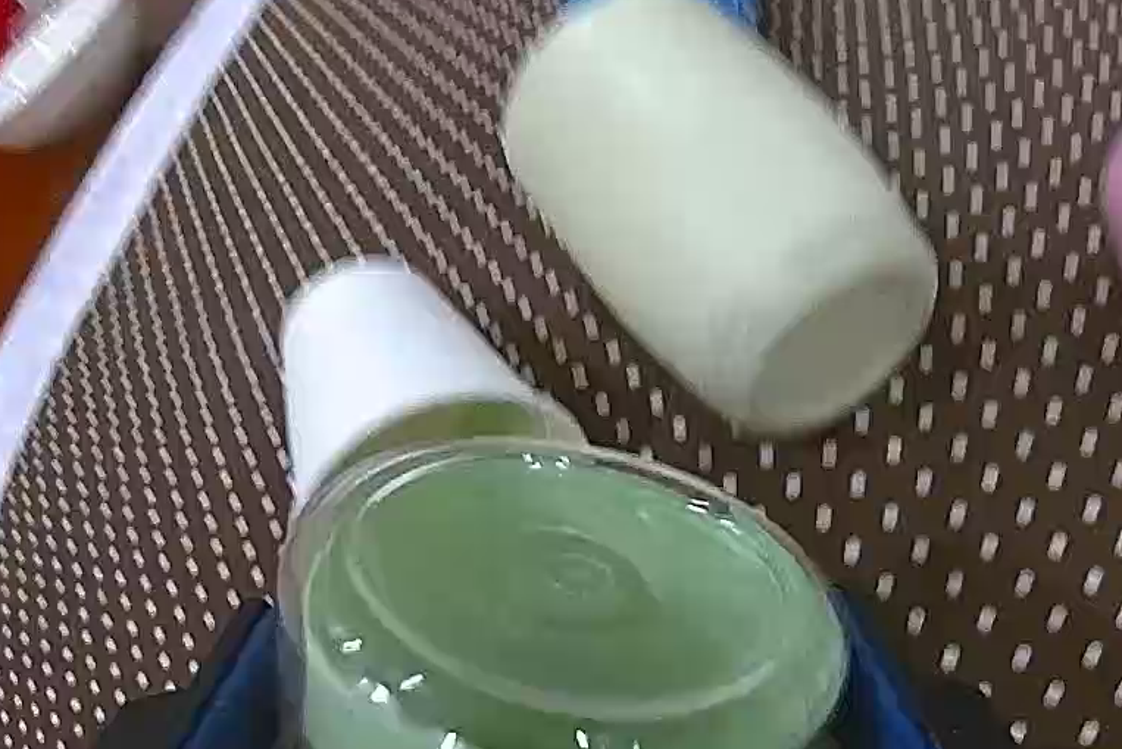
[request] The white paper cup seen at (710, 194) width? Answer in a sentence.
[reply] The estimated width of the white paper cup seen at (710, 194) is 0.071 m.
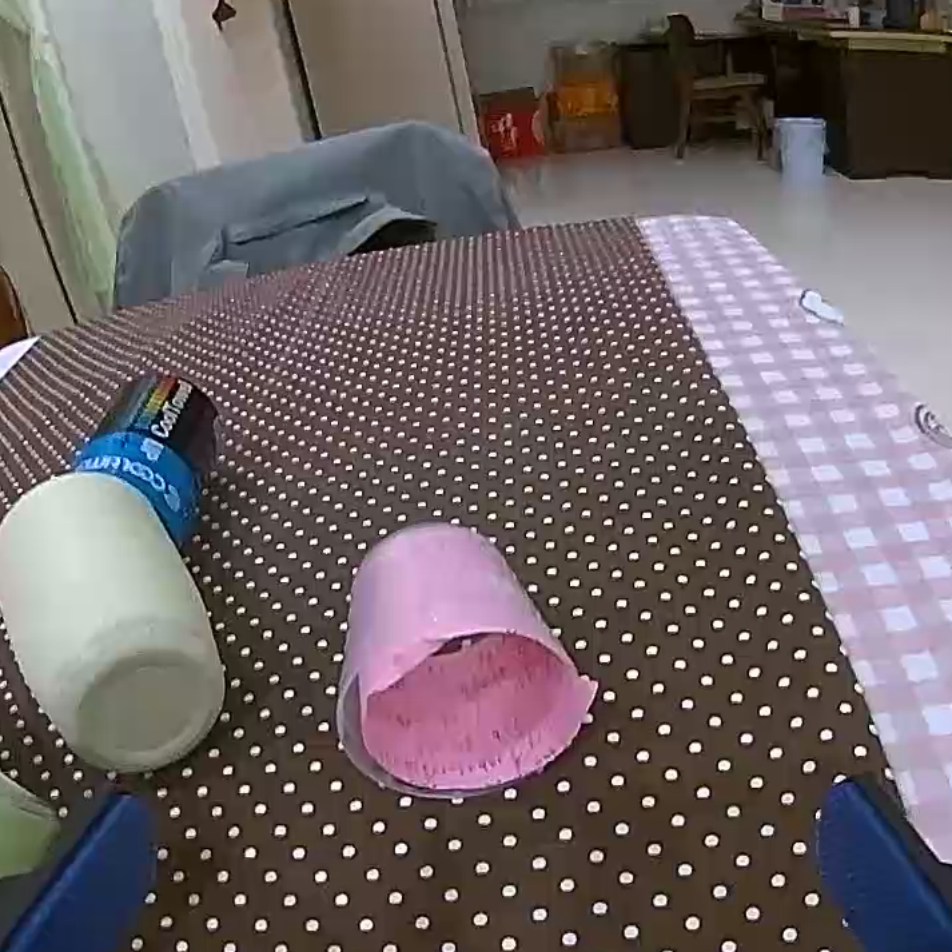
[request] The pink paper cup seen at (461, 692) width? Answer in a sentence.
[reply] The estimated width of the pink paper cup seen at (461, 692) is 0.068 m.
